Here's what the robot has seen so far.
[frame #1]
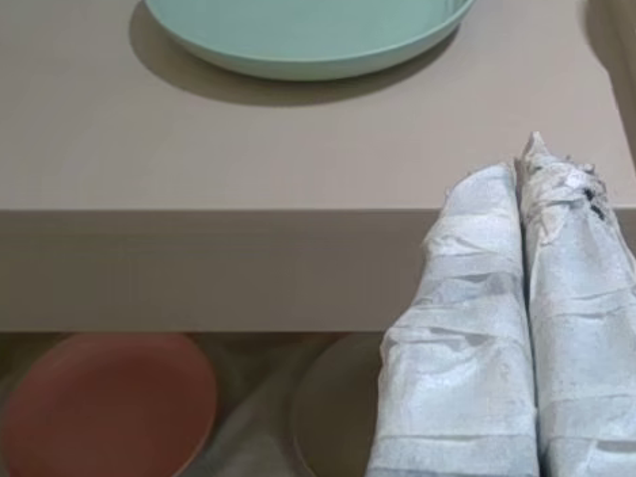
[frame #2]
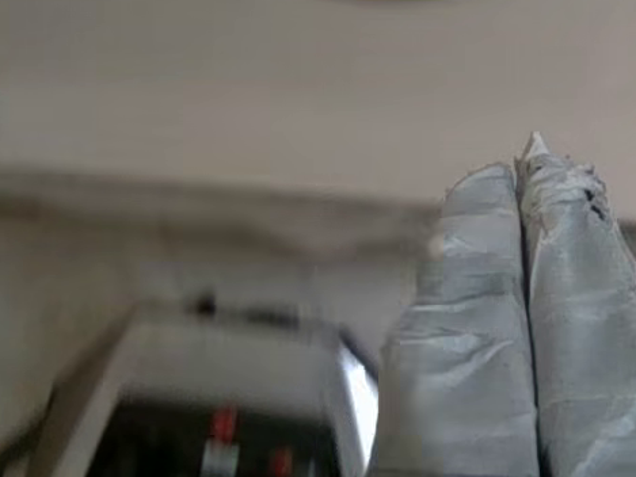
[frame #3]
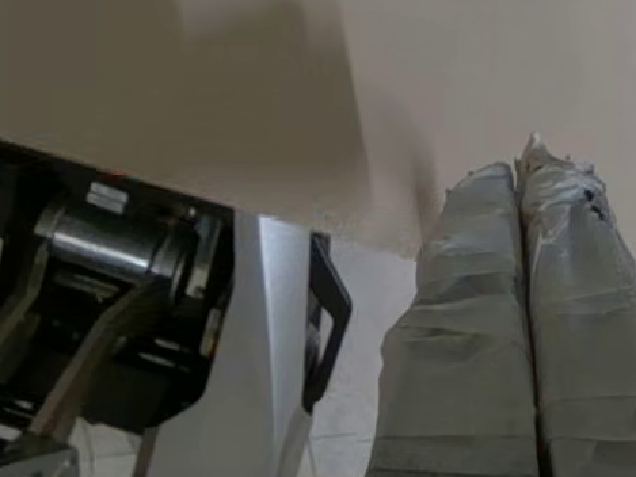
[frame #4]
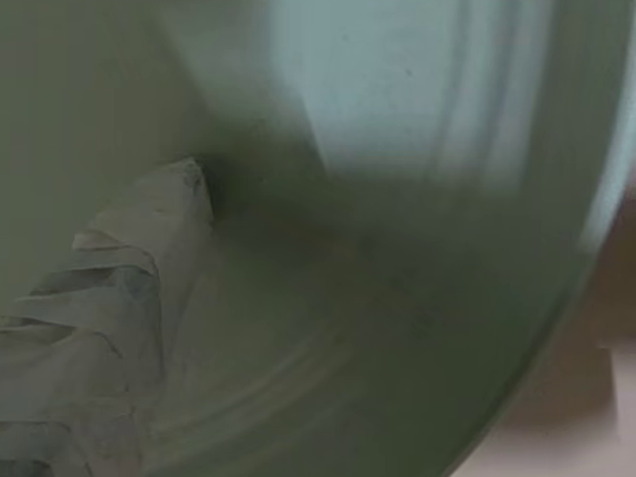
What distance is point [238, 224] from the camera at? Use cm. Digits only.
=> 13.2
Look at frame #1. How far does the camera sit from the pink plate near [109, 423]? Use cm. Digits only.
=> 82.9
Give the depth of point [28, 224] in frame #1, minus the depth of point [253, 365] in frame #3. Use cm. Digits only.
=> -67.0
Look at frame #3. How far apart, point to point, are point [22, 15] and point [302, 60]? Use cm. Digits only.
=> 7.9
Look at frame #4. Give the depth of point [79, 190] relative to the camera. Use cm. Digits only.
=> 13.7
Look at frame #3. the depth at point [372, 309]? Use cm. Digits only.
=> 126.3
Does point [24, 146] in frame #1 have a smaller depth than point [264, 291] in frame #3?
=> yes
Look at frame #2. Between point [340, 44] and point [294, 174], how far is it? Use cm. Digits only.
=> 5.6
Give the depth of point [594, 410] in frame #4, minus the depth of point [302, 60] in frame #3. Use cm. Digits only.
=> -11.2
